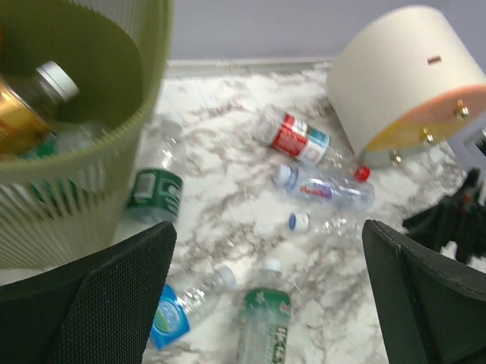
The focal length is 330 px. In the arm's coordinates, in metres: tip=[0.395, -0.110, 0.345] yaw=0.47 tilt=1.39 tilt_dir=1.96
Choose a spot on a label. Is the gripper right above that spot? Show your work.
Label: pixel (301, 142)
Where the gripper would land: (175, 308)
Error right in the image ≈ 0.167 m
Error up in the image ≈ 0.275 m
Image right, in the arm's axes = (cos(yaw), sin(yaw)) = (cos(0.47), sin(0.47)) = (0.892, 0.453)
Image up, in the arm's axes = (-sin(yaw), cos(yaw)) = (-0.453, 0.892)
Move = error right × image right + error up × image up = 0.167 × (0.892, 0.453) + 0.275 × (-0.453, 0.892) = (0.024, 0.321) m
New position = tip + move = (0.395, -0.110) + (0.024, 0.321) = (0.419, 0.211) m
Distance to move = √(0.024² + 0.321²) = 0.322 m
Lined up (within 0.02 m)? 0.322 ≥ 0.02, so no
